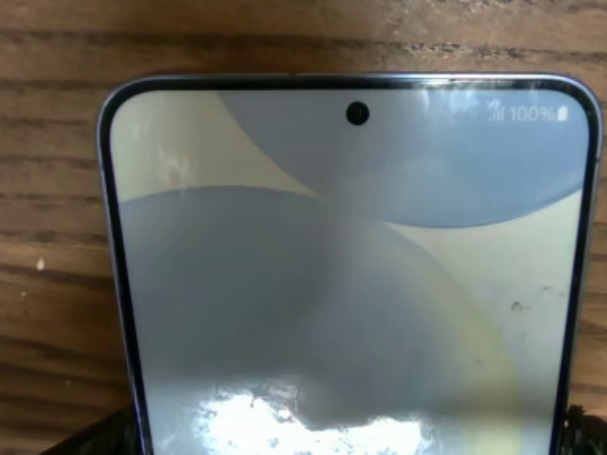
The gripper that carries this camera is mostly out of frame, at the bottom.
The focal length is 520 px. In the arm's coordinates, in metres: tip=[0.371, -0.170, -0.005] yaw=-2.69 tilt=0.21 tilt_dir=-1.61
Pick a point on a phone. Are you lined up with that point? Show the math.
Phone: pixel (349, 211)
Going straight down, the gripper lands at: (353, 433)
Offset right in the picture ≈ -0.002 m
Offset up in the picture ≈ 0.042 m
Picture right, in the arm's axes = (cos(yaw), sin(yaw)) = (cos(-2.69), sin(-2.69)) = (-0.900, -0.436)
Picture up, in the arm's axes = (-sin(yaw), cos(yaw)) = (0.436, -0.900)
Move = offset right × picture right + offset up × picture up = -0.002 × (-0.900, -0.436) + 0.042 × (0.436, -0.900) = (0.020, -0.037) m
Target = tip + move = (0.371, -0.170) + (0.020, -0.037) = (0.391, -0.207) m
Length of the move = √(0.020² + (-0.037)²) = 0.042 m
Lined up (within 0.02 m)? 0.042 ≥ 0.02, so no
